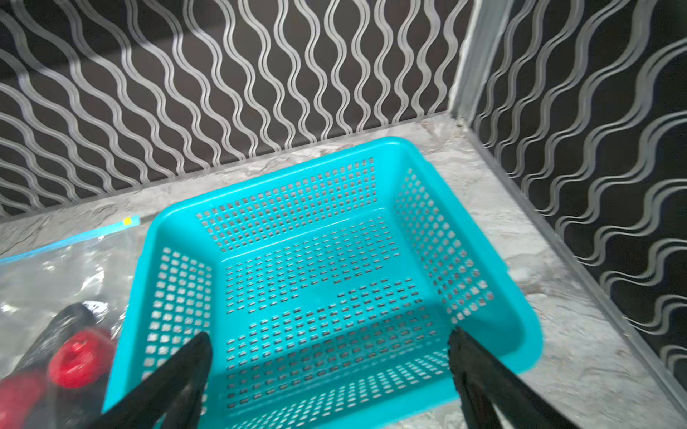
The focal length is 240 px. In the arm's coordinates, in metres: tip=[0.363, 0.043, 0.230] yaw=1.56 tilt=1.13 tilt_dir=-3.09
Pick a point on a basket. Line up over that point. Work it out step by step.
Basket: pixel (278, 180)
Spot straight below the gripper: (356, 382)
Error right in the image ≈ -0.083 m
Error up in the image ≈ 0.203 m
Image right, in the arm's axes = (cos(yaw), sin(yaw)) = (cos(1.56), sin(1.56)) = (0.011, 1.000)
Image up, in the arm's axes = (-sin(yaw), cos(yaw)) = (-1.000, 0.011)
Move = error right * image right + error up * image up = -0.083 * (0.011, 1.000) + 0.203 * (-1.000, 0.011) = (-0.204, -0.081) m
Goal = tip + move = (0.363, 0.043) + (-0.204, -0.081) = (0.159, -0.038) m
Distance to move = sqrt((-0.204)^2 + (-0.081)^2) = 0.219 m
Lined up already (within 0.02 m)? 0.219 >= 0.02, so no
